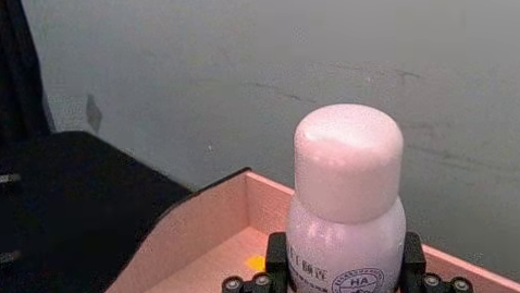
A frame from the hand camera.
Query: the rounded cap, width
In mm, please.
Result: 31
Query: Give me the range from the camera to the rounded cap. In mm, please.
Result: 119
